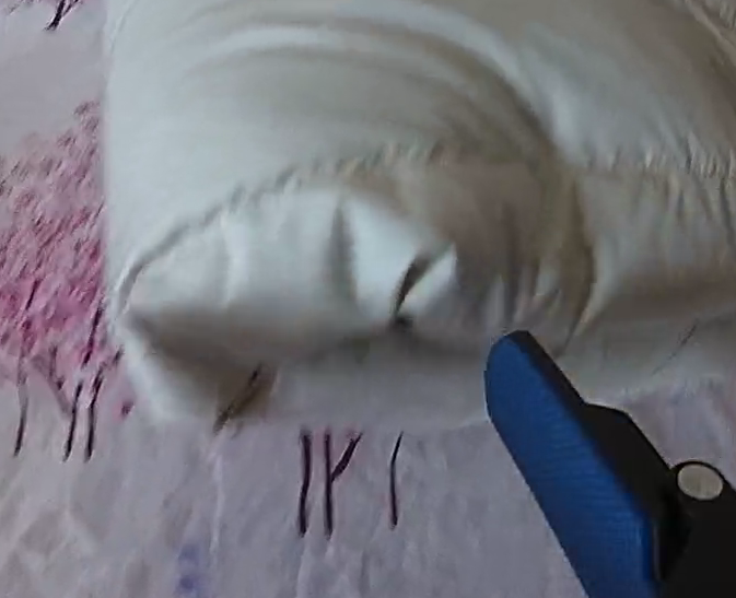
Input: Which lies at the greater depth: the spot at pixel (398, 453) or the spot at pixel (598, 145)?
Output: the spot at pixel (398, 453)
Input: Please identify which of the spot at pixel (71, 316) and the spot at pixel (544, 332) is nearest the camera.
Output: the spot at pixel (544, 332)
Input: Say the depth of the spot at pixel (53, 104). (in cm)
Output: approx. 29.2 centimetres
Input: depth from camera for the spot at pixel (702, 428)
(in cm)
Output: approx. 23.9 centimetres
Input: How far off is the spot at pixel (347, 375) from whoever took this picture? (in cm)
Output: approx. 16.3 centimetres
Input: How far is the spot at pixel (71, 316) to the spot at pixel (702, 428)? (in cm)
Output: approx. 24.1 centimetres
